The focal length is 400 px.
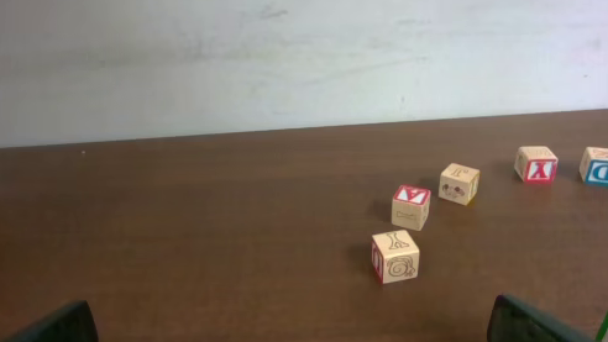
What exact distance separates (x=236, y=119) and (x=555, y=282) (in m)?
0.469

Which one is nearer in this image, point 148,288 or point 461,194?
point 148,288

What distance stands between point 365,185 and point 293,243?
5.11 inches

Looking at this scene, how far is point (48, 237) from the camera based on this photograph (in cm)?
42.2

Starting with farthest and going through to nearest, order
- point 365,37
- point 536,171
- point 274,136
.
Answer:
point 274,136, point 365,37, point 536,171

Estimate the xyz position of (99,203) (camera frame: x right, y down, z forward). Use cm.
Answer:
(-24.8, 3.9, 47.9)

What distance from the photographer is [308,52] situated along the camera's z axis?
58.1 centimetres

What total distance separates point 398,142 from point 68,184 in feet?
1.485

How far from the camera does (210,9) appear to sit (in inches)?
21.75

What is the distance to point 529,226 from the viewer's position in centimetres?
38.8

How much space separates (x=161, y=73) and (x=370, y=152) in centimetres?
33.1

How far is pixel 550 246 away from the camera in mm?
362

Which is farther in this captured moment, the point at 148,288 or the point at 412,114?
the point at 412,114

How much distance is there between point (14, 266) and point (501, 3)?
65.8 centimetres

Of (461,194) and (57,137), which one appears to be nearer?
(461,194)

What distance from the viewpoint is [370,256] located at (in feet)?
1.203

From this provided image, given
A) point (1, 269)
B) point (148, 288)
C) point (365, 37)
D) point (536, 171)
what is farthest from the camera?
point (365, 37)

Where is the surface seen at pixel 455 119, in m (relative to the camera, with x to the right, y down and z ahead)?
(0.232, -0.080, 0.622)

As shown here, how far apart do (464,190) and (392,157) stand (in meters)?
0.132

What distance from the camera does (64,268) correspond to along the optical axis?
37.6 centimetres

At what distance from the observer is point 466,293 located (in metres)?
0.320

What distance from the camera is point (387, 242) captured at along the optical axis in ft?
1.095

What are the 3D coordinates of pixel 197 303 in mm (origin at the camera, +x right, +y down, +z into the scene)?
(-89, 110, 329)
